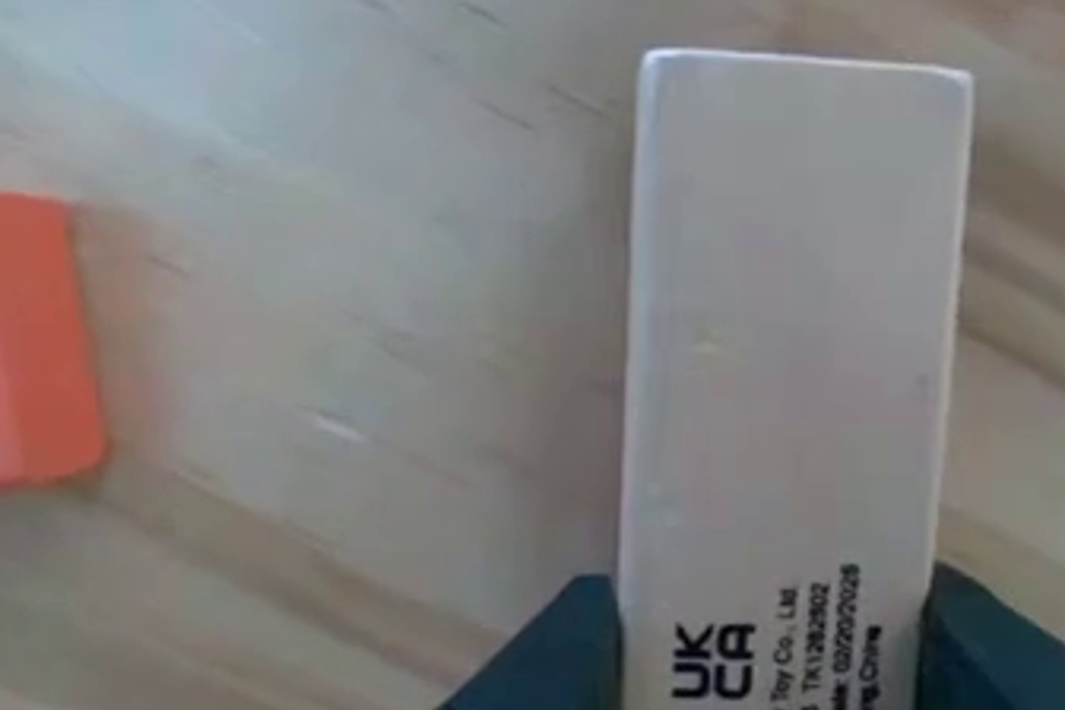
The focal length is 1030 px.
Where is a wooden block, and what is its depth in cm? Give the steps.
Pixel: (800, 163)
Edges: (621, 525), (934, 550)
Span in the image = √((934 - 621)² + (550 - 525)²) = 314 px
Real span ≈ 2.8 cm
Depth = focal length × real span / span in the image = 1030 × 2.8 / 314 = 9.2 cm
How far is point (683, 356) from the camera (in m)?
0.087
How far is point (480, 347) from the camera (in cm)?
11.1
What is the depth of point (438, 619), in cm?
11.6
